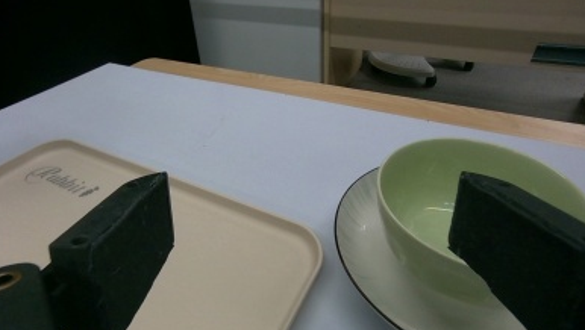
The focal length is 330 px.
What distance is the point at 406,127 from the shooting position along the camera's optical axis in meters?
0.398

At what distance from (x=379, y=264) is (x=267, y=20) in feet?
4.696

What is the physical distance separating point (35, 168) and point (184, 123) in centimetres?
17.5

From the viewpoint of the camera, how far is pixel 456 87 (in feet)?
5.553

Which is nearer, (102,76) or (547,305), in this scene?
(547,305)

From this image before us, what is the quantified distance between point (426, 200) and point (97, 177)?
0.325m

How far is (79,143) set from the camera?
1.264 ft

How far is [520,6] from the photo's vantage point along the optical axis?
3.558 ft

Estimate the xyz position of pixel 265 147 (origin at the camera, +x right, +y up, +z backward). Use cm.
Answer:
(-3.1, 2.0, -37.8)

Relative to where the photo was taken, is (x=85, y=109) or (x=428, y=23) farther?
(x=428, y=23)

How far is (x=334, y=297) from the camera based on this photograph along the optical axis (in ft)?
0.755

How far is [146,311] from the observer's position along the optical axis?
0.222m

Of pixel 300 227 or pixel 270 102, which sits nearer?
pixel 300 227

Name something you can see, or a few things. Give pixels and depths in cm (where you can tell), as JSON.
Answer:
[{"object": "tray", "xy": [211, 250], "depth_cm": 26.2}, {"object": "bowl", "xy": [447, 212]}, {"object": "saucer", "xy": [370, 258], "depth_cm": 24.2}]

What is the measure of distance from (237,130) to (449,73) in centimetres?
174.4

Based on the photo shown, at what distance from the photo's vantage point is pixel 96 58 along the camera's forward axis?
1.120m

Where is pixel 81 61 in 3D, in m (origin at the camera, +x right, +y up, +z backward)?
(-0.712, 0.350, -1.076)

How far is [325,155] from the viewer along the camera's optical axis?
0.361 metres
